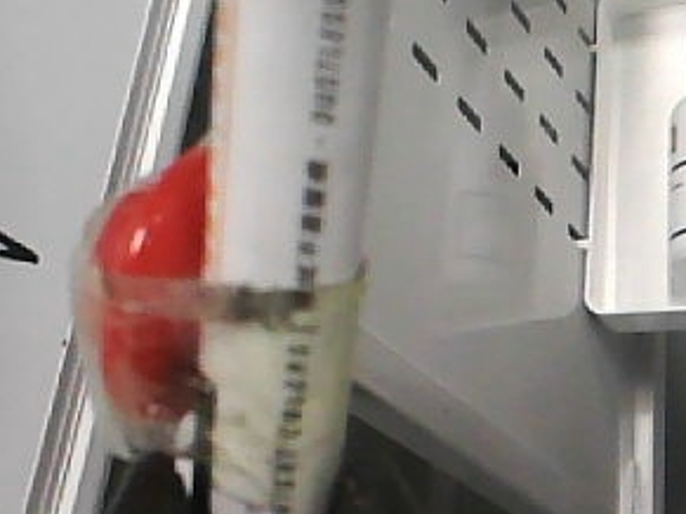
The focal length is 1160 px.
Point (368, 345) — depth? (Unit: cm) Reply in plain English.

Point (368, 345) is at a depth of 38 centimetres.

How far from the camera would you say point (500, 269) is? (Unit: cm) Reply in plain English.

In this image, the depth of point (500, 269) is roughly 51 centimetres.

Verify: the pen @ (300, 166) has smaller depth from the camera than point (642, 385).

yes

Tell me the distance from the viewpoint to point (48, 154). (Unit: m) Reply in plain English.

Measured from the camera, point (48, 154) is 0.27 metres away.

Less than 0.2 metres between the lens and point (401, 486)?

yes

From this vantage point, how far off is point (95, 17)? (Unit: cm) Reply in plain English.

The z-distance from the camera to point (95, 17) is 29 centimetres.

